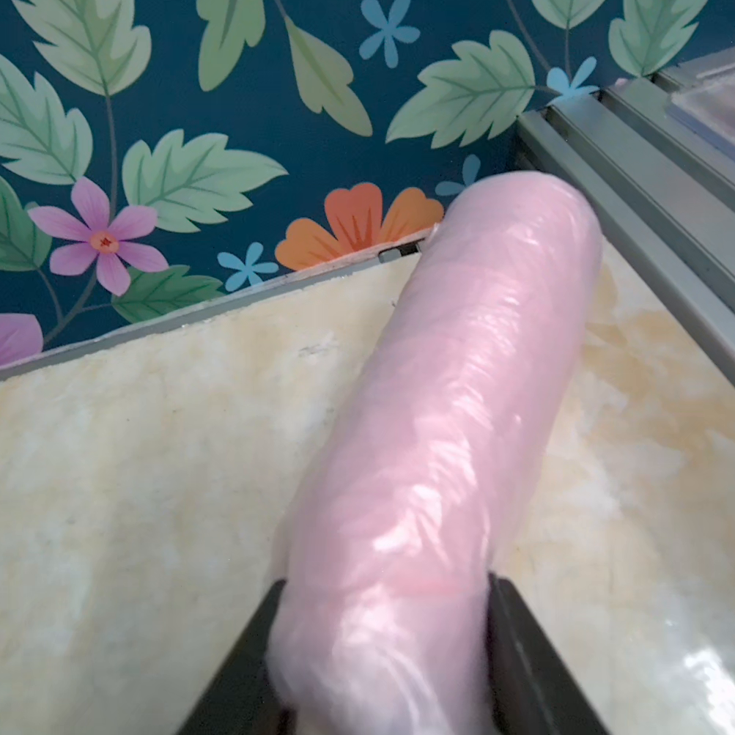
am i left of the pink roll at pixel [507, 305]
Yep
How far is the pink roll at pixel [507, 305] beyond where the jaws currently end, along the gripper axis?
About 5.0 cm
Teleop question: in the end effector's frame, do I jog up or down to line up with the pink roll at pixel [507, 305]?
Up
